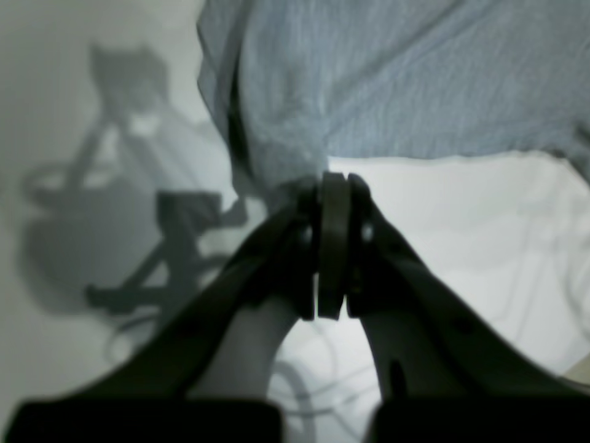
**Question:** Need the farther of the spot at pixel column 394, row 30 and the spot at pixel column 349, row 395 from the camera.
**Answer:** The spot at pixel column 349, row 395

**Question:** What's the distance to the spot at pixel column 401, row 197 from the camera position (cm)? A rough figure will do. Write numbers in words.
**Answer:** Twenty-eight centimetres

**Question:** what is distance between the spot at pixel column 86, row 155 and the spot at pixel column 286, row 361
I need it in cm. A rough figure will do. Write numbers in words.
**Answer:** Twenty-two centimetres

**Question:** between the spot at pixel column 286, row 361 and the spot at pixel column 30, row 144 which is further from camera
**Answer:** The spot at pixel column 286, row 361

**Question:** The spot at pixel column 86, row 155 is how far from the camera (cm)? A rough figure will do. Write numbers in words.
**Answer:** Twenty-four centimetres

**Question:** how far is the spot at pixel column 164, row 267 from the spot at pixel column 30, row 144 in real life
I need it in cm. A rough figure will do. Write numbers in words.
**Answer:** Twelve centimetres

